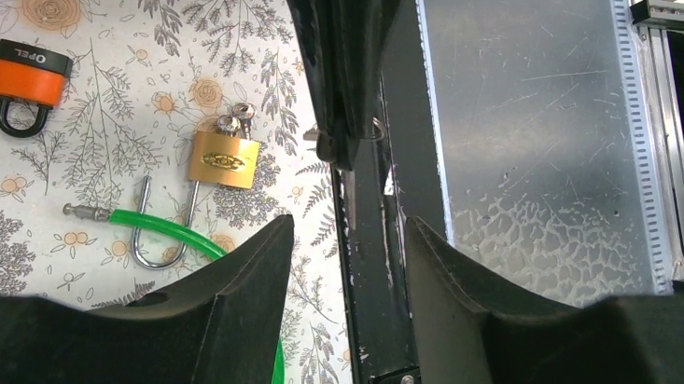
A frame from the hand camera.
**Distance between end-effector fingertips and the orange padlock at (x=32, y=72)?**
From the end effector fingertips to the orange padlock at (x=32, y=72) it is 0.313 metres.

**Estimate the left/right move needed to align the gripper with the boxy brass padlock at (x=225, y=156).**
The lateral offset of the boxy brass padlock at (x=225, y=156) from the gripper fingertips is 0.115 metres left.

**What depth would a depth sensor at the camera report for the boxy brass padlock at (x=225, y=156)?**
Measured from the camera, the boxy brass padlock at (x=225, y=156) is 0.362 metres away.

